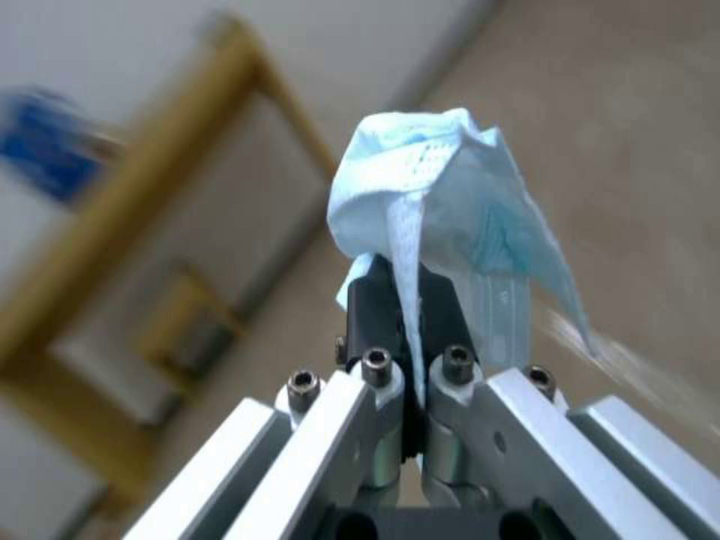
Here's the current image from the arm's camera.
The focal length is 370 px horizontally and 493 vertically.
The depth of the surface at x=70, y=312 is 5 feet.
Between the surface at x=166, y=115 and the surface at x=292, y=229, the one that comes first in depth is the surface at x=166, y=115.
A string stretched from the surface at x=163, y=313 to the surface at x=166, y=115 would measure 2 feet.
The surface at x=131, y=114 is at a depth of 5 feet.
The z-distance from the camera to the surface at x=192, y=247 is 6 feet.
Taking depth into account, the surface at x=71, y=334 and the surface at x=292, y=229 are 4 feet apart.
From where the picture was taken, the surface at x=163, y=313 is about 5 feet away.
